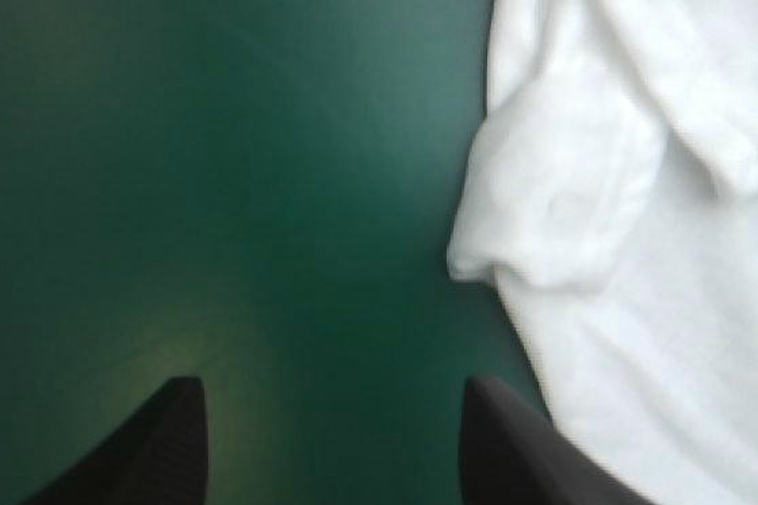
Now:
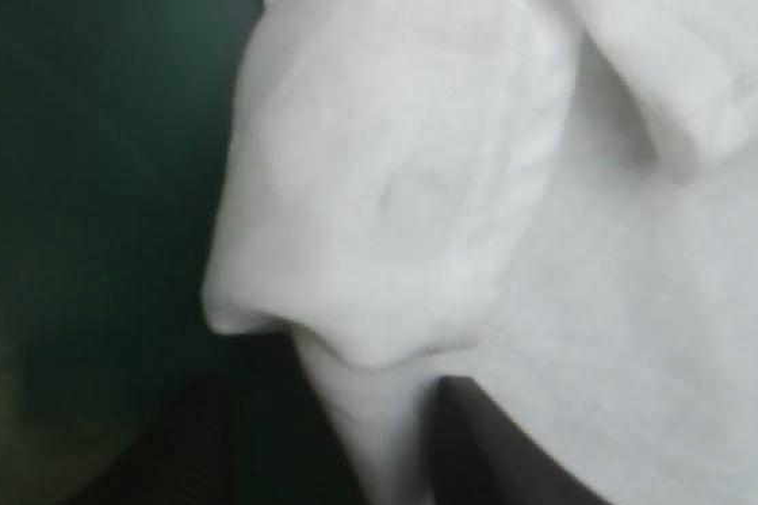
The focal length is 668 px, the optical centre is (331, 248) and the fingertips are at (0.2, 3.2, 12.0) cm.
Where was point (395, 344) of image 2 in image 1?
[553, 277]
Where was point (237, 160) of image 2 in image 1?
[471, 188]
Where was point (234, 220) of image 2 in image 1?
[471, 215]
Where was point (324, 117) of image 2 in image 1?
[520, 167]
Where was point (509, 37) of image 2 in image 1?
[623, 128]
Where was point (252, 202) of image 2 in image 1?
[481, 207]
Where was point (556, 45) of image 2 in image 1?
[652, 131]
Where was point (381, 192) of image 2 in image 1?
[548, 203]
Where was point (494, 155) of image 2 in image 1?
[613, 186]
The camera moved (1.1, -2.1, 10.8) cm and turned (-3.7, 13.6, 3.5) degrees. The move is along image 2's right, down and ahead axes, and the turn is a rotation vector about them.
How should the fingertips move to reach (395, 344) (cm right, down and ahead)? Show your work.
Match in image 1: (553, 277)
Lens distortion: small
Without the rotation = (553, 277) rotated by (3.7, -13.6, -3.5) degrees = (387, 225)
Shift in y = 225 - 344 = -119 px
Pixels from centre = 225 - 248 = -23 px
Depth = (focal length * move down - pixels from centre * move ahead) / shift = (668 * (-2.1) - (-23) * 10.8) / (-119) = (-1402.8 - (-248.4)) / (-119) = -1154.4 / (-119) = 9.7 cm
Right of the camera = (x - centre x) * depth / focal length = (395 - 331) * 9.7 / 668 = 0.9 cm
Down from the camera = (y - centre y) * depth / focal length = (344 - 248) * 9.7 / 668 = 1.4 cm
Offset = (right, down, depth) - fingertips = (0.9, 1.4, 9.7) - (0.2, 3.2, 12.0) = (0.7, -1.8, -2.3) cm
If I closed now, would that point be between the fingertips? no
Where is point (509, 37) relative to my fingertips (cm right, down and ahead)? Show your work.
Match in image 1: (623, 128)
Lens distortion: too large to triangulate
Depth ~ 10.6 cm
Right of the camera = (x - centre x) * depth / focal length = (509 - 331) * 10.6 / 668 = 2.8 cm
Down from the camera = (y - centre y) * depth / focal length = (37 - 248) * 10.6 / 668 = -3.3 cm
Offset = (right, down, depth) - fingertips = (2.8, -3.3, 10.6) - (0.2, 3.2, 12.0) = (2.6, -6.5, -1.4) cm
If I closed now, would that point be between the fingertips? no
